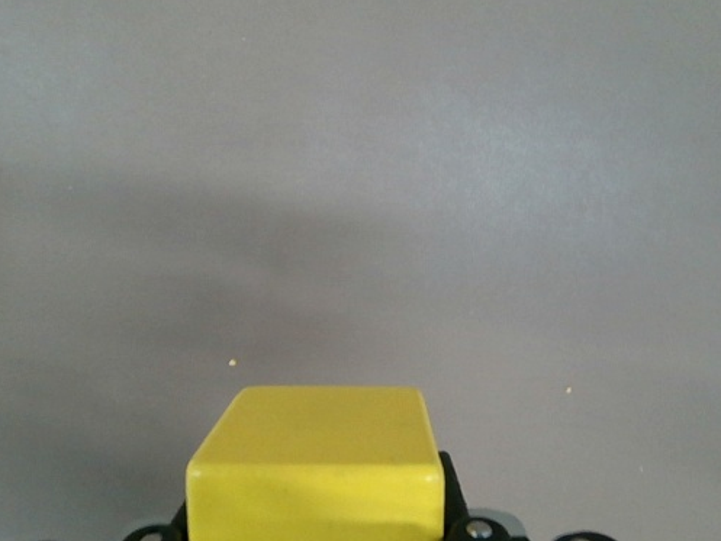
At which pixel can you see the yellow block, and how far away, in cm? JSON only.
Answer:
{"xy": [315, 485], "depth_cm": 10.4}

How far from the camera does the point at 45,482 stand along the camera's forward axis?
1.426 feet

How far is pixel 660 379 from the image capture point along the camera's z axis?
1.282 ft

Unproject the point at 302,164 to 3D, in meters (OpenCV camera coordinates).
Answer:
(-0.040, -0.073, 0.387)

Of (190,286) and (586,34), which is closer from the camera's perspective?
(586,34)

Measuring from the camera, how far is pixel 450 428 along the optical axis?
40.6cm

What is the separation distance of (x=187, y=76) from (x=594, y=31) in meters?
0.27

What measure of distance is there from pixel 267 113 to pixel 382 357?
0.19 meters

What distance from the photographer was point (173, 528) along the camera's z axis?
117 millimetres

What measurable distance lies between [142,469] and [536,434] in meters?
0.30

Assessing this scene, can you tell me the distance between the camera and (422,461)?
107 millimetres

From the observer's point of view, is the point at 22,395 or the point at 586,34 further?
the point at 22,395

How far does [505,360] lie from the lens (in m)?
0.40

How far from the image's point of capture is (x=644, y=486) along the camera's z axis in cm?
40.2

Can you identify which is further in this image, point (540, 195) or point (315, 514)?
point (540, 195)

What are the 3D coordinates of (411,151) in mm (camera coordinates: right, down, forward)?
(34, -80, 381)

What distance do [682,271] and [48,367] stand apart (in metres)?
0.46

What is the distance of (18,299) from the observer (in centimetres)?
41.5
